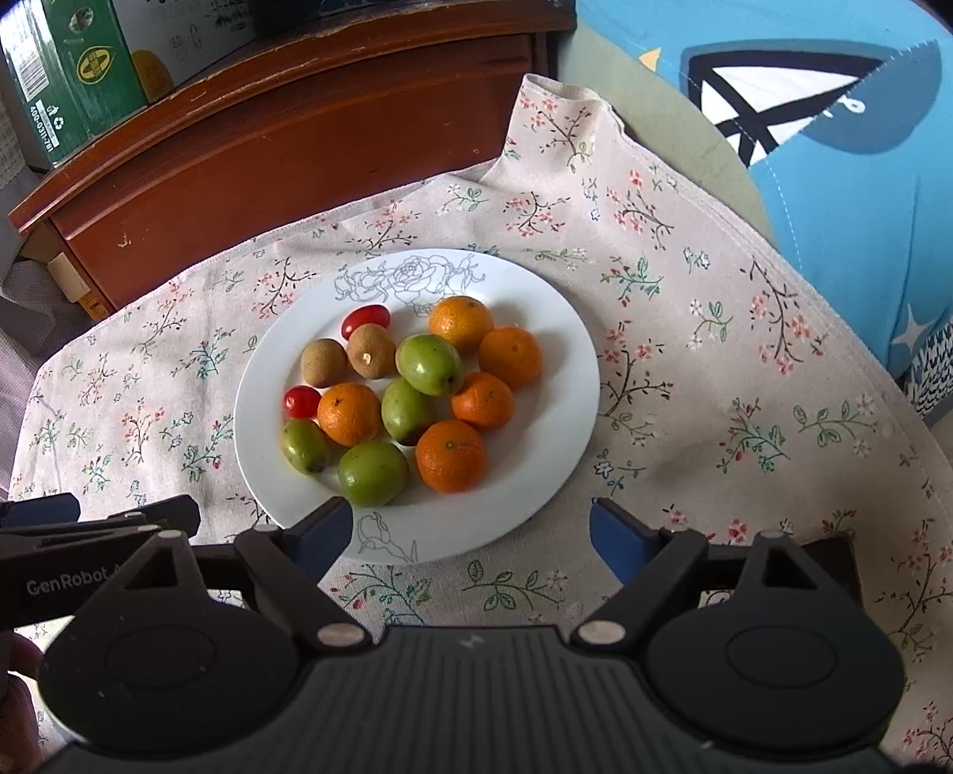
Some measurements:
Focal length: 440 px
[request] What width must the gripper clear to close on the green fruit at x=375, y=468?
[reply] 3.2 cm
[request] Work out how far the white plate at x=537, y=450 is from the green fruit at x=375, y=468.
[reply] 7.5 cm
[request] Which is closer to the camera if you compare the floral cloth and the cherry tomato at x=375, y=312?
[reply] The floral cloth
